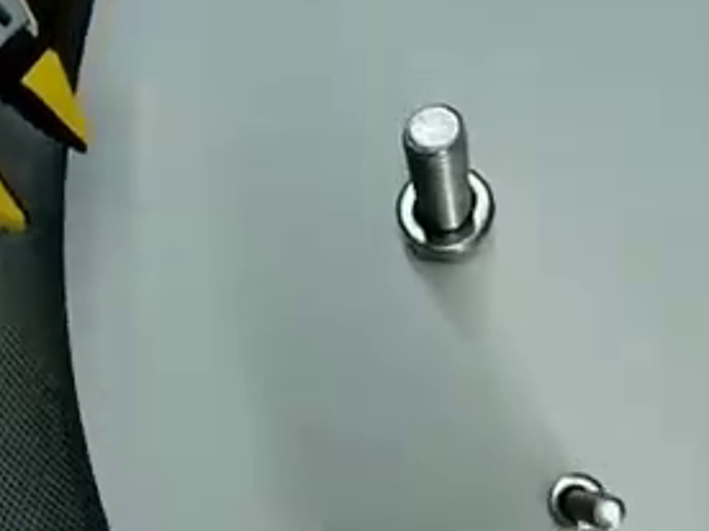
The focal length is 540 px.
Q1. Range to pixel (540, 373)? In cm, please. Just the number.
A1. 18.6

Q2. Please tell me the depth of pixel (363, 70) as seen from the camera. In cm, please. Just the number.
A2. 26.0

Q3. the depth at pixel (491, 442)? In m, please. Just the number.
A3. 0.181

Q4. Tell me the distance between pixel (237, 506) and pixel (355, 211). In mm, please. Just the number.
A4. 128

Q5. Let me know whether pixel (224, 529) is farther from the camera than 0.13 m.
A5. Yep.

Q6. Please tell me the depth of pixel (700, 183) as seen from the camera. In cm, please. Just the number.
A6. 19.7

